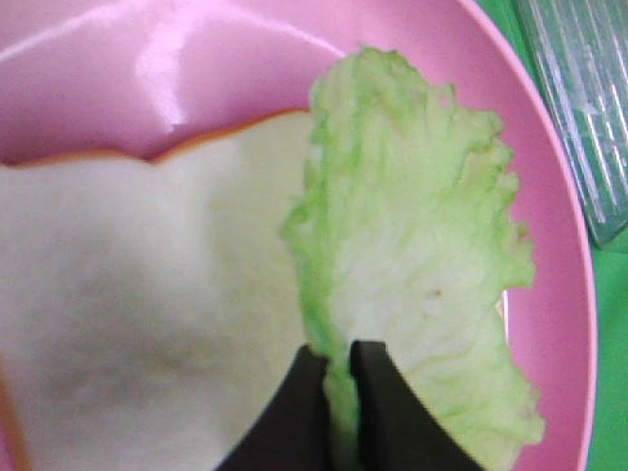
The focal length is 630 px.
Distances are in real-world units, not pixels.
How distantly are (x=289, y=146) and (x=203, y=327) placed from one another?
43 millimetres

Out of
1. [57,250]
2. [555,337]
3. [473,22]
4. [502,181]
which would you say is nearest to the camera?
[57,250]

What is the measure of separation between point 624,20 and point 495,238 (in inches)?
7.39

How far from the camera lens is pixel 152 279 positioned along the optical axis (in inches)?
4.82

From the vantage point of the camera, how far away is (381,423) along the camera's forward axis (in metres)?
0.09

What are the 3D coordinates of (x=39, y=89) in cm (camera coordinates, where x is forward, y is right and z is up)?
(13.0, -5.5, 2.9)

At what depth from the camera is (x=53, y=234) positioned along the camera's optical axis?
0.11 metres

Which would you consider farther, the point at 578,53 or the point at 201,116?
the point at 578,53

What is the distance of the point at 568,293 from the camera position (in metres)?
0.20

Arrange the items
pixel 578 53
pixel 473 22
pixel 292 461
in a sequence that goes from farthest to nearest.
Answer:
pixel 578 53, pixel 473 22, pixel 292 461

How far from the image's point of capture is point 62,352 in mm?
114

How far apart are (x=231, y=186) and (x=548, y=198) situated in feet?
0.35

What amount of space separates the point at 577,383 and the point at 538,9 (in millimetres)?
135

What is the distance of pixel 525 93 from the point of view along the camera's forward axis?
18.0 centimetres

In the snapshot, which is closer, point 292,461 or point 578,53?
point 292,461

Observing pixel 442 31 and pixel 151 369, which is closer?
pixel 151 369

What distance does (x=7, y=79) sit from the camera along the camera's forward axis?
12.5 cm

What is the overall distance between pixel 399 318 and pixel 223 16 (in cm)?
8.3

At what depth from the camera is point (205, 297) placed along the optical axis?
129mm

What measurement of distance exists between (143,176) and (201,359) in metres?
0.04

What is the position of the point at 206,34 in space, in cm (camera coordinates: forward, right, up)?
(15.1, -2.5, 4.8)

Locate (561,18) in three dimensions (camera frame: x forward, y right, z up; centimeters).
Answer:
(24.1, 9.5, 8.3)

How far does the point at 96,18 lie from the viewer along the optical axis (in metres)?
0.13
